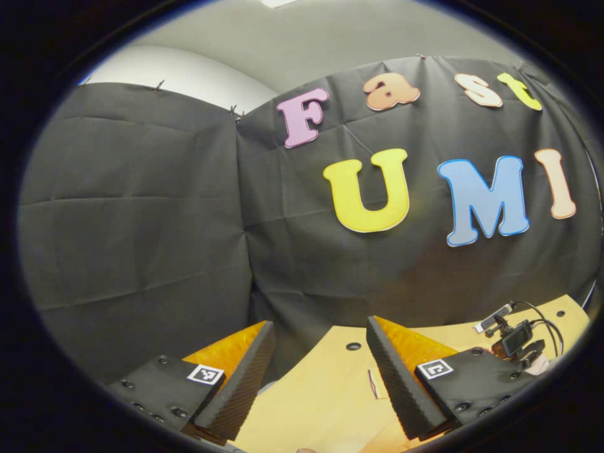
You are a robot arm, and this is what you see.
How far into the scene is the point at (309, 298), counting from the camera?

878 millimeters from the camera.

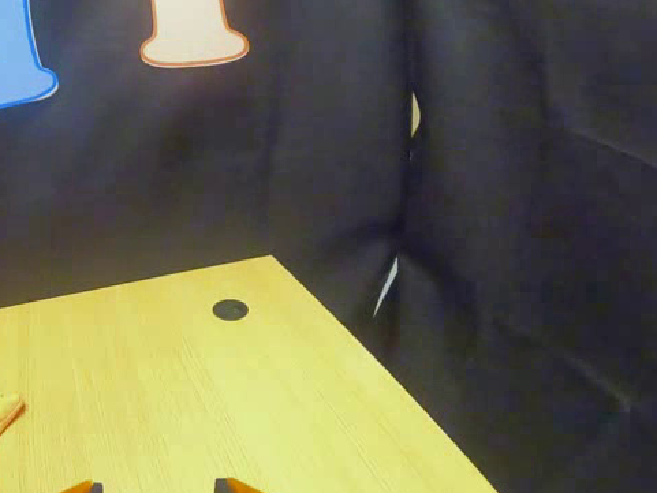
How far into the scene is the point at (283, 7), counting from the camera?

617 millimeters from the camera.

